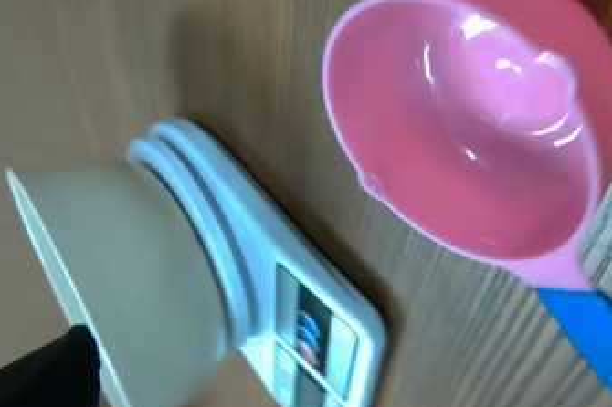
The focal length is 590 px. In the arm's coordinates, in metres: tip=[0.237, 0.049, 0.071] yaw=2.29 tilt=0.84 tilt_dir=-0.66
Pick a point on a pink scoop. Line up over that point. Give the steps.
Pink scoop: at (475, 88)
Where the gripper would land: (597, 205)
Offset right in the picture ≈ -0.044 m
Offset up in the picture ≈ 0.008 m
Picture right, in the arm's axes = (cos(yaw), sin(yaw)) = (cos(2.29), sin(2.29)) = (-0.659, 0.752)
Picture up, in the arm's axes = (-sin(yaw), cos(yaw)) = (-0.752, -0.659)
Move = offset right × picture right + offset up × picture up = -0.044 × (-0.659, 0.752) + 0.008 × (-0.752, -0.659) = (0.023, -0.038) m
New position = tip + move = (0.237, 0.049) + (0.023, -0.038) = (0.260, 0.011) m
Distance to move = √(0.023² + (-0.038)²) = 0.044 m
Already lined up (within 0.02 m)? 0.044 ≥ 0.02, so no
